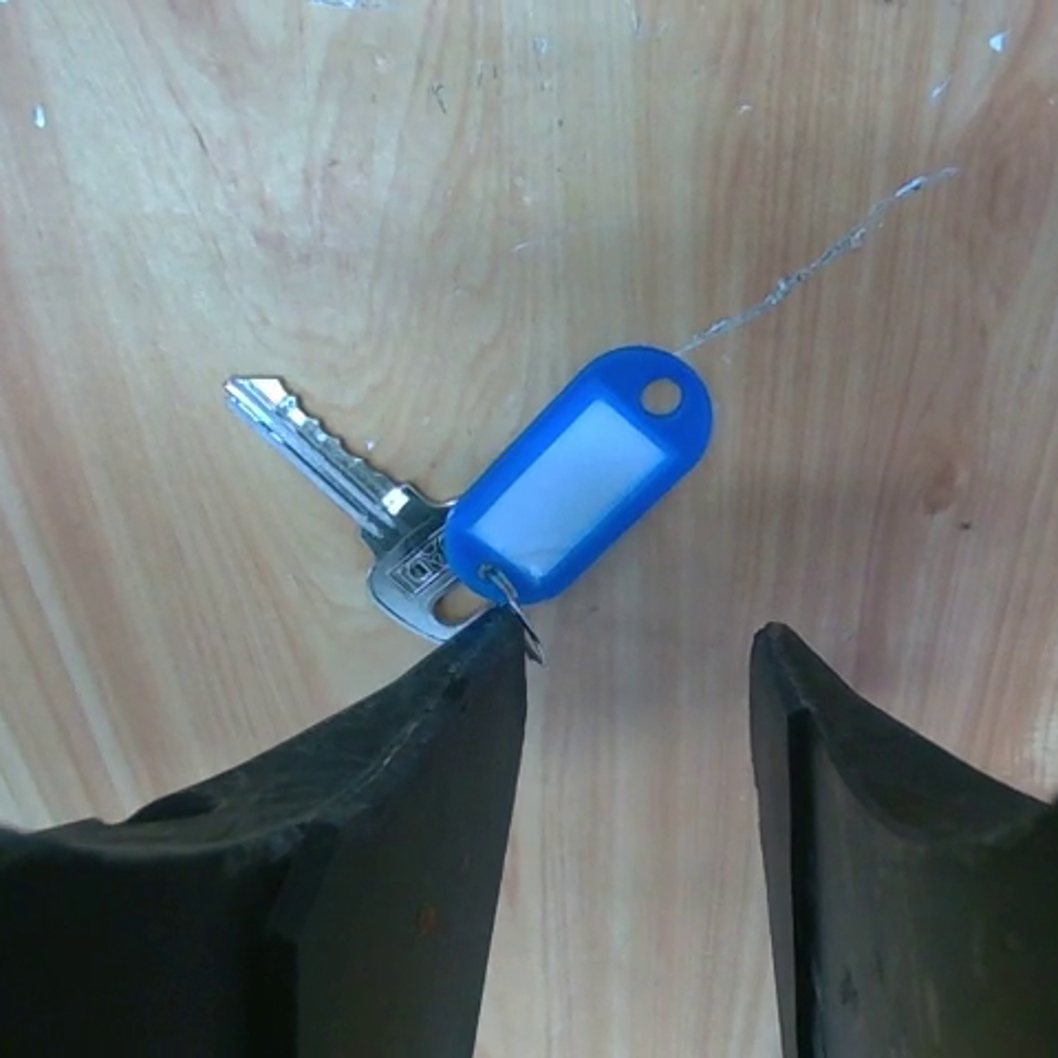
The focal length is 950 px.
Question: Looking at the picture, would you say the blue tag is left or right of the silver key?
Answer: right

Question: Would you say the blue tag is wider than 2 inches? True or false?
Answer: false

